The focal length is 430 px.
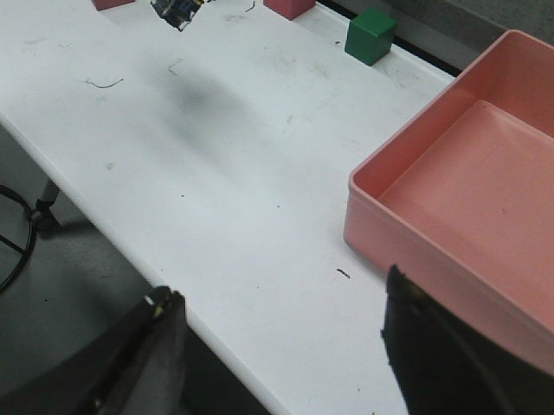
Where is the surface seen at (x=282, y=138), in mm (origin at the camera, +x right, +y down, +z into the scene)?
(10, -73, 529)

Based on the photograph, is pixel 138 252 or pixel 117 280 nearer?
pixel 138 252

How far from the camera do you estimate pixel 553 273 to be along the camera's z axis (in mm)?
432

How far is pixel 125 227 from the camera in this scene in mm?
451

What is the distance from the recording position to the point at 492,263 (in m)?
0.437

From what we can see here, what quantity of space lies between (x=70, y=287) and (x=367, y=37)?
41.15 inches

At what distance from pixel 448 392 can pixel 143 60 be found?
23.87 inches

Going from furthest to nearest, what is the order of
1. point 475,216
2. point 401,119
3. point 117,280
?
point 117,280, point 401,119, point 475,216

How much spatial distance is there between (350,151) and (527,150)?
0.216 metres

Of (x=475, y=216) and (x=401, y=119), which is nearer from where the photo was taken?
(x=475, y=216)

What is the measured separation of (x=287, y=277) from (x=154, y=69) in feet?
1.148

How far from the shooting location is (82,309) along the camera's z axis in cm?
116.9

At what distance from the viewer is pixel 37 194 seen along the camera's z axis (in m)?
1.354

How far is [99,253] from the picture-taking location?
1260 millimetres

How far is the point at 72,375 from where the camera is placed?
0.073 meters

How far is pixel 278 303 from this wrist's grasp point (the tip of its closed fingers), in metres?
0.303

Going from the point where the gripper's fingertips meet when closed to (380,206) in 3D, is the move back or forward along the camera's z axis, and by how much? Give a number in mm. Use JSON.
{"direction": "forward", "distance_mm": 238}

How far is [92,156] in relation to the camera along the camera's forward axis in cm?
50.0

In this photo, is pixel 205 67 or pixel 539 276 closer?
pixel 539 276

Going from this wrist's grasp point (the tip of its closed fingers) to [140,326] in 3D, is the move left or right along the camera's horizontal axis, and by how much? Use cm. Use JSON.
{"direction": "left", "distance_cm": 3.1}

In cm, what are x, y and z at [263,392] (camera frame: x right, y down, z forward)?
(-0.9, 16.8, 36.7)

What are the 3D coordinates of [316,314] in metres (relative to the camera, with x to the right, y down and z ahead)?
(0.040, 0.111, 0.406)

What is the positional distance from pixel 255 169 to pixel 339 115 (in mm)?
140

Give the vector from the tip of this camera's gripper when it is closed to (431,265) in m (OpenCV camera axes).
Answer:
(0.127, 0.025, 0.239)

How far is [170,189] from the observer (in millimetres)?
479

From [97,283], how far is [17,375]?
0.930 ft

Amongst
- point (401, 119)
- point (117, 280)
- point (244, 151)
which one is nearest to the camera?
point (244, 151)
